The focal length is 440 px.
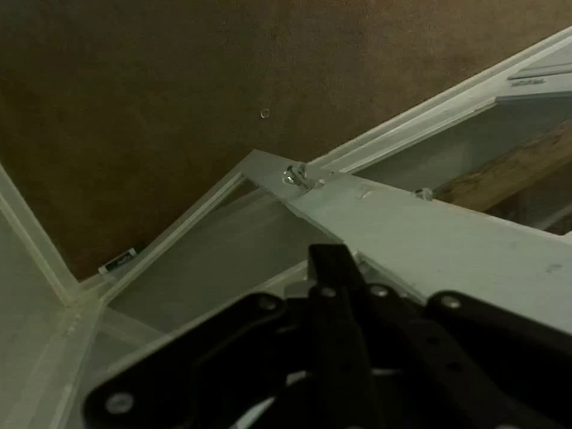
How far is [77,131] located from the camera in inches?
35.72

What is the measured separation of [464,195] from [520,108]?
14.51 inches

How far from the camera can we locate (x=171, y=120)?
0.952 meters

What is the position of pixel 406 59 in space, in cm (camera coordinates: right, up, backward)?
(28.1, 36.7, -106.1)

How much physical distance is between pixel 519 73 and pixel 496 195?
1.807 ft

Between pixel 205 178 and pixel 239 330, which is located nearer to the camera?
pixel 239 330

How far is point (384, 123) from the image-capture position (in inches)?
42.37

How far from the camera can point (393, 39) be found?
3.422ft

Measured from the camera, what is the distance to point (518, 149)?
2.238 ft

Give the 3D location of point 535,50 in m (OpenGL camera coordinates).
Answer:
(0.597, 0.394, -1.102)

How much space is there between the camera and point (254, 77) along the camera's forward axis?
3.212 feet

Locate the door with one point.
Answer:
(464,250)

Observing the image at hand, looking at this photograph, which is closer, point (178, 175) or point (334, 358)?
point (334, 358)

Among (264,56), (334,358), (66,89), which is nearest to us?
(334,358)

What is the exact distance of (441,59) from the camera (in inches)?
42.75

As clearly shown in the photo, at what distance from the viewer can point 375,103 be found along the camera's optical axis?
1.066 m

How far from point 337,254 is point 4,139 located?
95.3 centimetres

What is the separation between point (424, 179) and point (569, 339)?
2.904 ft
